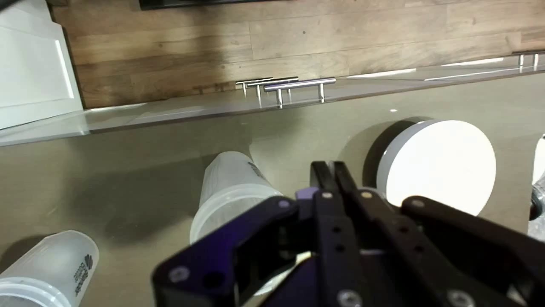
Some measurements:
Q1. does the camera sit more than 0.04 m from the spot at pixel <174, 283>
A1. yes

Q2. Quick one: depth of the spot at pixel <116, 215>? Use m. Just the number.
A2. 0.396

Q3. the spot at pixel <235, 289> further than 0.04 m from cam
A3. yes

